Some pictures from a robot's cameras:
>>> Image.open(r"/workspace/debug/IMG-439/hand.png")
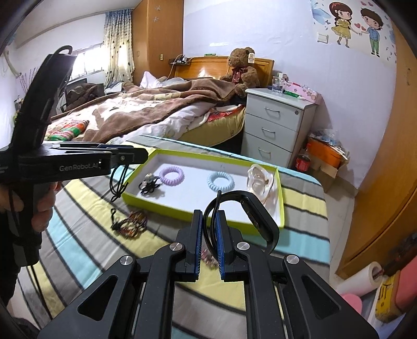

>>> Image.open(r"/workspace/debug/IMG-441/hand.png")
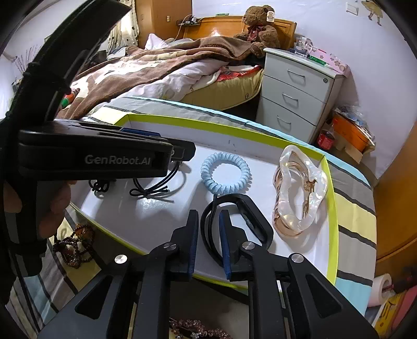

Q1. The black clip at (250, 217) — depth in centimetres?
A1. 12.8 cm.

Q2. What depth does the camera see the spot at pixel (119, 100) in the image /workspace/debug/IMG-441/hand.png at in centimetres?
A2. 32.3 cm.

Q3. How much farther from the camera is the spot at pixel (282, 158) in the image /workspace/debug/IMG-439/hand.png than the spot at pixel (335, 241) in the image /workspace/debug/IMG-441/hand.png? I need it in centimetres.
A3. 86.4 cm.

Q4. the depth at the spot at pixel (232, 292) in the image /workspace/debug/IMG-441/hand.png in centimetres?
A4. 10.3 cm.

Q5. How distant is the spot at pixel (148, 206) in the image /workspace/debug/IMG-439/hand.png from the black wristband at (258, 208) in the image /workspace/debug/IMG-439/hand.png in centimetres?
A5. 18.8 cm.

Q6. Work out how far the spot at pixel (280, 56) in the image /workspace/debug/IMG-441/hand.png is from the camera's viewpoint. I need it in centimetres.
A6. 57.9 cm.

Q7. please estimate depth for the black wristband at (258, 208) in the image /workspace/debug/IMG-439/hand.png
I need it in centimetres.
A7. 12.1 cm.

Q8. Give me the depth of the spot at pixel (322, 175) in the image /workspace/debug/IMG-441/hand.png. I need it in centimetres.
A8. 12.0 cm.

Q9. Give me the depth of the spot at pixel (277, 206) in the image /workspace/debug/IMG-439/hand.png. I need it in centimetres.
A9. 25.8 cm.

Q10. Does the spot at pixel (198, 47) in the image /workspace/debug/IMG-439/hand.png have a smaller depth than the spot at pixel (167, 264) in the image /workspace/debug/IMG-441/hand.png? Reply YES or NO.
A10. NO.

